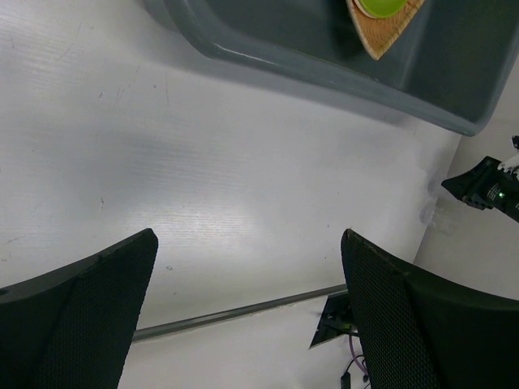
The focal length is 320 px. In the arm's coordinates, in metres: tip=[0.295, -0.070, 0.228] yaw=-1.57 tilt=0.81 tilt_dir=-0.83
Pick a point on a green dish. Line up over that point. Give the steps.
Green dish: pixel (375, 11)
Going straight down, the gripper lands at: (119, 150)
Error right in the picture: about 0.322 m
Error up in the picture: about 0.147 m
Picture right, in the arm's axes = (cos(yaw), sin(yaw)) = (cos(-1.57), sin(-1.57)) = (0.001, -1.000)
Picture up, in the arm's axes = (-sin(yaw), cos(yaw)) = (1.000, 0.001)
Move = error right * picture right + error up * picture up = 0.322 * (0.001, -1.000) + 0.147 * (1.000, 0.001) = (0.147, -0.322) m
New position = tip + move = (0.295, -0.070) + (0.147, -0.322) = (0.442, -0.392) m
Distance to move = sqrt(0.147^2 + (-0.322)^2) = 0.354 m
Lined up before moving (within 0.02 m)? 0.354 >= 0.02, so no
